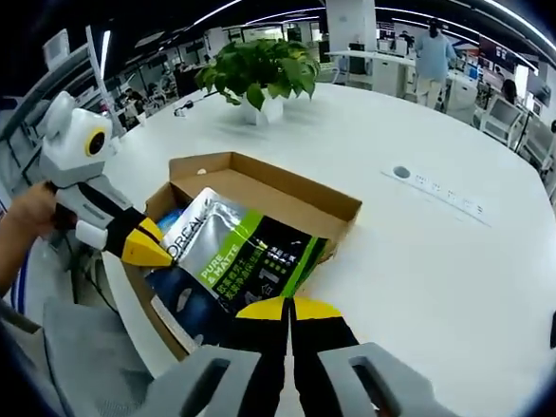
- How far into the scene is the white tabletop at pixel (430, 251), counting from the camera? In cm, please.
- About 24.7cm.
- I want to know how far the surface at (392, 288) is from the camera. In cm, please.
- About 22.8cm.
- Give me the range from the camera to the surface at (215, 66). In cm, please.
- About 46.9cm.
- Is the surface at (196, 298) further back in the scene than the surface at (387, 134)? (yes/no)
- No.
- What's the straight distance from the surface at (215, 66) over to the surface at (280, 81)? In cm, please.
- About 20.7cm.
